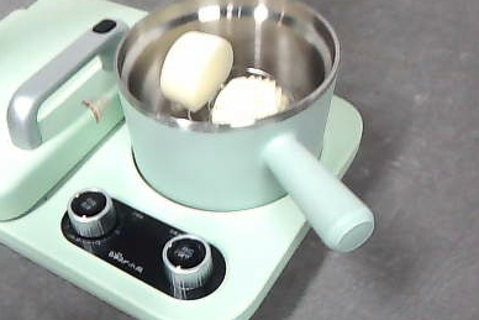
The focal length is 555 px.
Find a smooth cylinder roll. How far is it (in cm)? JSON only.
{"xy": [195, 68], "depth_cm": 41.6}
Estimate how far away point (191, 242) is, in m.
0.38
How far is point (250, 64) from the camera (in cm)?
44.0
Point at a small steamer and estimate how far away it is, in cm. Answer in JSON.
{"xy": [223, 161], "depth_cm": 36.8}
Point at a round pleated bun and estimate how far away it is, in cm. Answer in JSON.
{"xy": [248, 102], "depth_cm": 41.3}
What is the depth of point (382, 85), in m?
0.56
